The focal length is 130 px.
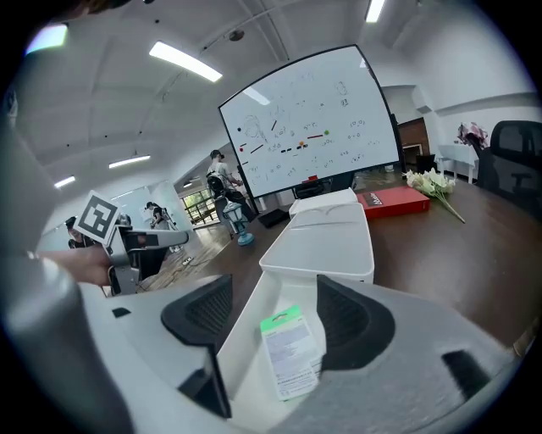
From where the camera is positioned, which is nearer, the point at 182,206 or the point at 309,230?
the point at 309,230

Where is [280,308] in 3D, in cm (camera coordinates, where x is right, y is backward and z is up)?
(1.6, -20.2, -17.4)

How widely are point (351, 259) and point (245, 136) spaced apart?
108.2 centimetres

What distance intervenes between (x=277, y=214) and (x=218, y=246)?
2.22 metres

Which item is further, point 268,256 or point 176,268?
point 176,268

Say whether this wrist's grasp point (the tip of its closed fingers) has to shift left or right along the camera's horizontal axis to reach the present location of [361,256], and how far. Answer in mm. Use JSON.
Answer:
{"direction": "right", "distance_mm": 142}

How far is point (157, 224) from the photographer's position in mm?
2940

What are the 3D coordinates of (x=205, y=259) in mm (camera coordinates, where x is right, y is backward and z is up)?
(-1223, -2115, -858)

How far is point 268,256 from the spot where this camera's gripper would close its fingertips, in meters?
0.15

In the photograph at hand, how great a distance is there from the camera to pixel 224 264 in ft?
1.42

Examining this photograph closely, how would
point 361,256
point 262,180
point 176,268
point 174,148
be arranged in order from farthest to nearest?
point 174,148
point 176,268
point 262,180
point 361,256

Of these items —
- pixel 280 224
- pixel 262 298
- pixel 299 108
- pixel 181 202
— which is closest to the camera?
pixel 262 298

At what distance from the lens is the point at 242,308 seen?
0.24m

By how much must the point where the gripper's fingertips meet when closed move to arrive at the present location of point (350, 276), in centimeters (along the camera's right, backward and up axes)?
(11.3, -4.0, -3.3)

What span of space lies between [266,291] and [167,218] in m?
4.22

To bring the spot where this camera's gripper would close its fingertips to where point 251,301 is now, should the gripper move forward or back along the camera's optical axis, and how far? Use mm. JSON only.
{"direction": "forward", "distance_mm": 79}

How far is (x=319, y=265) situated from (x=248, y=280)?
21.9 cm

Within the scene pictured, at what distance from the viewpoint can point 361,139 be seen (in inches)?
25.84

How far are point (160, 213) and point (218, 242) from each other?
7.207ft

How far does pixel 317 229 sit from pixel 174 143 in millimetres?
5392

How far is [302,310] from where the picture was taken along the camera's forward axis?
181 millimetres

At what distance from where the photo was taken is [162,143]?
11.433 feet

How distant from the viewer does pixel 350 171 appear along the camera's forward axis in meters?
0.77

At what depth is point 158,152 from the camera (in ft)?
12.07

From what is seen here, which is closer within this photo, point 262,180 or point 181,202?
point 262,180

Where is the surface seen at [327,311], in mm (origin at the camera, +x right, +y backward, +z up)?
(38, -71, -68)

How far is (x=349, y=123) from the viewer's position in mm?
644
